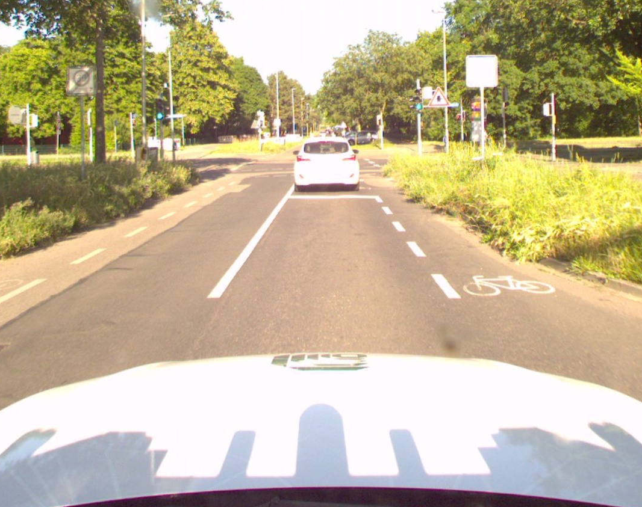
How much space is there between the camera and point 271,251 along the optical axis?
26.0ft

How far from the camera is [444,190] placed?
11.8 meters

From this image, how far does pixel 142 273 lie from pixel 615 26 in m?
27.3

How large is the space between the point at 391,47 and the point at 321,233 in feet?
159

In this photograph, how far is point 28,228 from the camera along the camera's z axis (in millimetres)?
8738

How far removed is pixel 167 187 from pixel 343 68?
141 feet

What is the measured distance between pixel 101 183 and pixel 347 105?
43533mm

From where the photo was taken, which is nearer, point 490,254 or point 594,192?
point 490,254

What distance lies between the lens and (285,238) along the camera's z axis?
354 inches

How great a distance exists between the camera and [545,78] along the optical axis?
51.9 metres

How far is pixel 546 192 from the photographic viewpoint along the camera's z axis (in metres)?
9.62

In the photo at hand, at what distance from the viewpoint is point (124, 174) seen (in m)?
13.3

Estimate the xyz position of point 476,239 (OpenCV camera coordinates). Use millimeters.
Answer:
(2224, -223, 8576)

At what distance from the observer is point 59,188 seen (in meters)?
11.1

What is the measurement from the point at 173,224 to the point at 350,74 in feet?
152

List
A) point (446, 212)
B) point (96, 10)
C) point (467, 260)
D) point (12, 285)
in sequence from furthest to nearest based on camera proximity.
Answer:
1. point (96, 10)
2. point (446, 212)
3. point (467, 260)
4. point (12, 285)

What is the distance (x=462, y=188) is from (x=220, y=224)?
445 centimetres

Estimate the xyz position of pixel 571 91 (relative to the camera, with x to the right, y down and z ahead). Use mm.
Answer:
(21879, -13964, 49684)

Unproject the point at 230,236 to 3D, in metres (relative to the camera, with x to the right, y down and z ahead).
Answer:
(-1.42, -0.29, 9.21)

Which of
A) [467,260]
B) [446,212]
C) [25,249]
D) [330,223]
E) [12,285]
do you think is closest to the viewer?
[12,285]

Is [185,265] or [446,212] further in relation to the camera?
[446,212]

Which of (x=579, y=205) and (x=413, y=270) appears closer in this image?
(x=413, y=270)

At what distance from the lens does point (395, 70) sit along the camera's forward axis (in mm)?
59238
